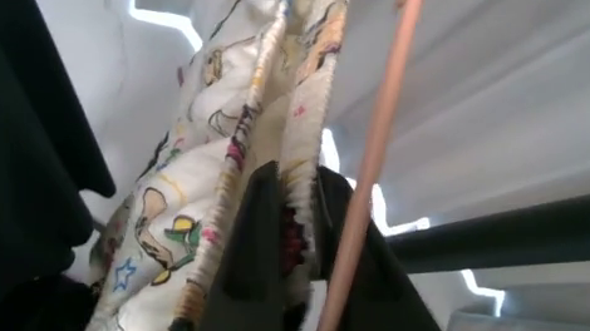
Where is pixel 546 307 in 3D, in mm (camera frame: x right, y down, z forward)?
(649, 369, 1071)

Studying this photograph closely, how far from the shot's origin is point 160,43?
1.119m

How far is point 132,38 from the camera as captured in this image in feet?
3.629

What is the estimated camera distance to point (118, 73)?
1113mm

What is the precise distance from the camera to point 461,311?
1310 millimetres

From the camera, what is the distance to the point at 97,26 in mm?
1089

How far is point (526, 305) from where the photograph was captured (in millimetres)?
1123

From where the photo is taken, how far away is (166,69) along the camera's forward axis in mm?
1138

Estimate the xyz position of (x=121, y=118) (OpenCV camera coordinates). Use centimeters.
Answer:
(-47.8, -13.0, 109.3)

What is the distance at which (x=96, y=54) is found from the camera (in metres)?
1.096

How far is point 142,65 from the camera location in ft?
3.726
